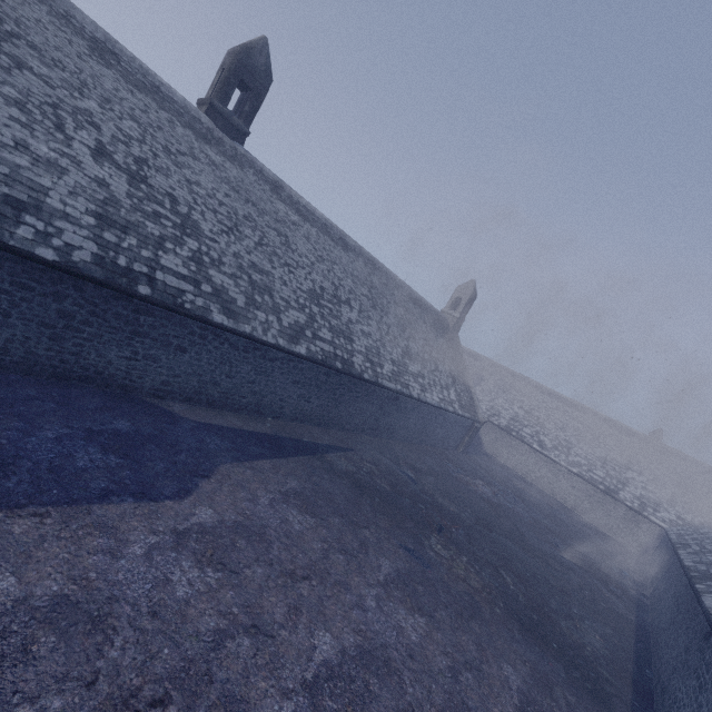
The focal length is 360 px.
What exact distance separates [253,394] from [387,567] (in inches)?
287

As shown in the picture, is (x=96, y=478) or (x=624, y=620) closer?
(x=96, y=478)

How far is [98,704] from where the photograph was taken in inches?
153

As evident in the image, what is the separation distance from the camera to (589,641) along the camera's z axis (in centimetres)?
1088

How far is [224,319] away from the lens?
11.1 m

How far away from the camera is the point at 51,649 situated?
13.5 feet

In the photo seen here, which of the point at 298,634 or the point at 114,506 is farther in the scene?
the point at 114,506

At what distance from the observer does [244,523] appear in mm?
7742

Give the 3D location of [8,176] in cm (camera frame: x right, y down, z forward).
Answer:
(-751, -388, 769)

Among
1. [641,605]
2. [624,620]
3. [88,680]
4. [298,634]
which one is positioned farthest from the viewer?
[641,605]

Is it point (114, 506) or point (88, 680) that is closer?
point (88, 680)

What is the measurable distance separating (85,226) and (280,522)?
28.1ft

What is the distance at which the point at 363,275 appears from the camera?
20.8 metres

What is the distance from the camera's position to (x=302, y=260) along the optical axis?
1609 cm

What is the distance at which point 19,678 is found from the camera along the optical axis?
3760mm

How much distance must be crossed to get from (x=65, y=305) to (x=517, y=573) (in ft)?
52.9

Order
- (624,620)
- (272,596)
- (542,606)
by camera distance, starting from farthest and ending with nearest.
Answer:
(624,620) > (542,606) > (272,596)

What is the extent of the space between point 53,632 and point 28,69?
1241cm

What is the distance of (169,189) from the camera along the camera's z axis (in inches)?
444

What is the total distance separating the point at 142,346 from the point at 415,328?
1736cm

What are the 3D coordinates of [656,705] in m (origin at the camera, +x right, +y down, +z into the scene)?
(7.90, 9.18, 9.34)

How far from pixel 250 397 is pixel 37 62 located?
35.6ft

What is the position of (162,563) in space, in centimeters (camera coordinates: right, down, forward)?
(-317, 341, 585)
